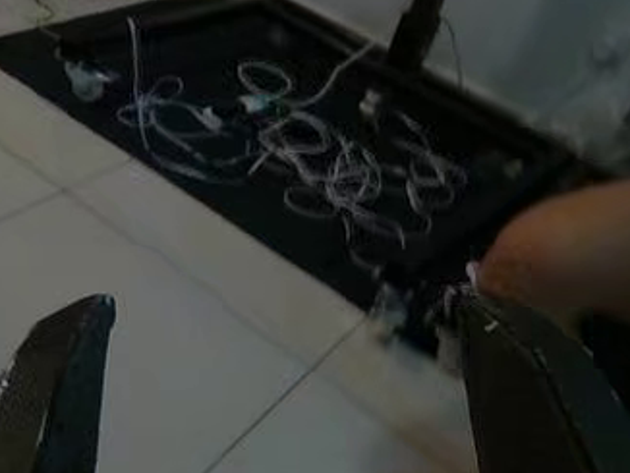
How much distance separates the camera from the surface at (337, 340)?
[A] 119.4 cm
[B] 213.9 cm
A
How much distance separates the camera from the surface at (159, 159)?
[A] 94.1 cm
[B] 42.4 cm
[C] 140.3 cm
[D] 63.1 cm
C
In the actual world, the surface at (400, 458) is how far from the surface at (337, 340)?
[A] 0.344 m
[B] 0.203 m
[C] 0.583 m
B
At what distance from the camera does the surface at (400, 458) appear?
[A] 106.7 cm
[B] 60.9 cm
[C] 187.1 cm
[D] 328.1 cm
A
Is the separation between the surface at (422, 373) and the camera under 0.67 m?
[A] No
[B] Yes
A
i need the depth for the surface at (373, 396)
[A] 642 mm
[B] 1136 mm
B
